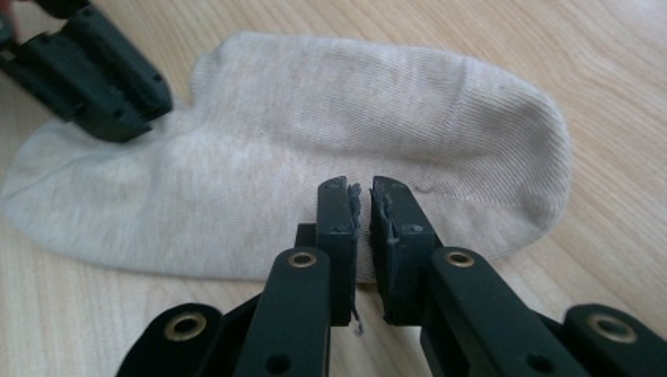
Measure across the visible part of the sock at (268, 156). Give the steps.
Physical span: about 17.6 cm
Endpoints: (23, 146), (568, 170)
Span in pixels = sqrt((568 - 23)^2 + (170 - 146)^2) = 546 px
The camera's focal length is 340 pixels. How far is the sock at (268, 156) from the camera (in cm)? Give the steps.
Depth = focal length * physical span / span in pixels = 340 * 17.6 / 546 = 11.0 cm
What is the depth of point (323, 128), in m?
0.10
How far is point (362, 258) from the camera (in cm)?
9.1
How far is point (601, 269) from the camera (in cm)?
10.0
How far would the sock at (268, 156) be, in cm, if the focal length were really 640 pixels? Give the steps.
Depth = focal length * physical span / span in pixels = 640 * 17.6 / 546 = 20.6 cm
